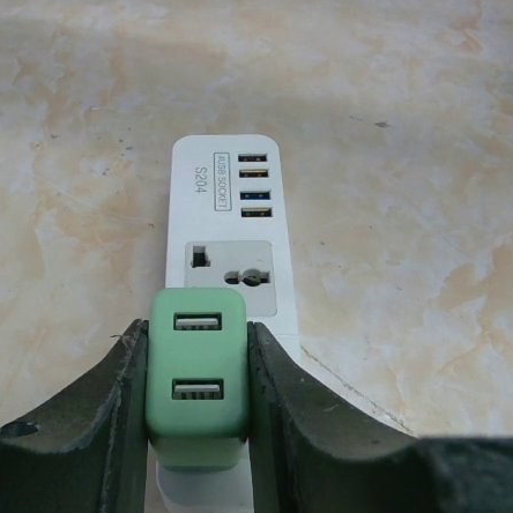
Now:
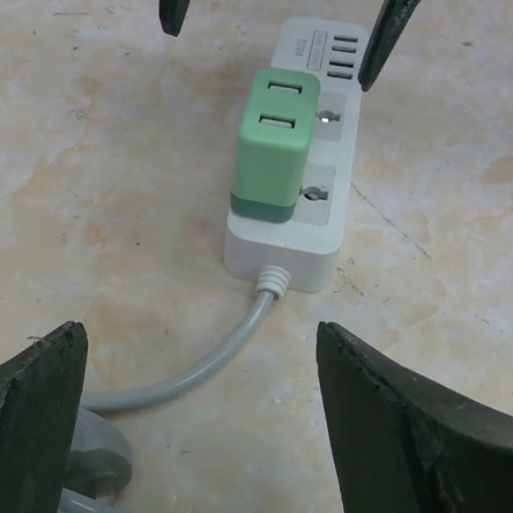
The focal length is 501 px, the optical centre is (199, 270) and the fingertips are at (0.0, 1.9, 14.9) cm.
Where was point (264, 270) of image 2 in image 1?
out of view
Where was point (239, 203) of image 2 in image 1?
[167, 467]
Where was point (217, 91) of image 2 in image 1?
[111, 236]
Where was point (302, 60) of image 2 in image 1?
[207, 198]
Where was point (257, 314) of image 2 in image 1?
out of view
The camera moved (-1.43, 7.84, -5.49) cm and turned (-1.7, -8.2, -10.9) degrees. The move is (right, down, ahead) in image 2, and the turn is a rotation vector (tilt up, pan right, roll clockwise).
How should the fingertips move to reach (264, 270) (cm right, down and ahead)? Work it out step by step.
In image 1: out of view, so can't triangulate
Depth by eye ≈ 21.5 cm
Right of the camera = (x − centre x) × depth / focal length = (264 − 199) × 21.5 / 501 = 2.8 cm
Down from the camera = (y − centre y) × depth / focal length = (270 − 270) × 21.5 / 501 = 0.0 cm
From the fingertips = (right, down, depth) − fingertips = (2.8, 0.0, 21.5) − (0.0, 1.9, 14.9) = (2.8, -1.9, 6.6) cm
Between the fingers? no
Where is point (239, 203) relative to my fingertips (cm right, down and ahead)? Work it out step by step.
In image 1: (167, 467)
Lens distortion: small
Corrected for the turn = (167, 467) rotated by (1.7, 8.2, 10.9) degrees = (204, 447)
Shift in y = 447 − 203 = 244 px
Pixels from centre = 447 − 270 = 177 px
Depth = (focal length × move down − pixels from centre × move ahead) / shift = (501 × 7.84 − 177 × (-5.49)) / 244 = (3927.84 − (-971.73)) / 244 = 4899.57 / 244 = 20.1 cm
Right of the camera = (x − centre x) × depth / focal length = (239 − 199) × 20.1 / 501 = 1.6 cm
Down from the camera = (y − centre y) × depth / focal length = (203 − 270) × 20.1 / 501 = -2.7 cm
From the fingertips = (right, down, depth) − fingertips = (1.6, -2.7, 20.1) − (0.0, 1.9, 14.9) = (1.6, -4.6, 5.2) cm
Between the fingers? no
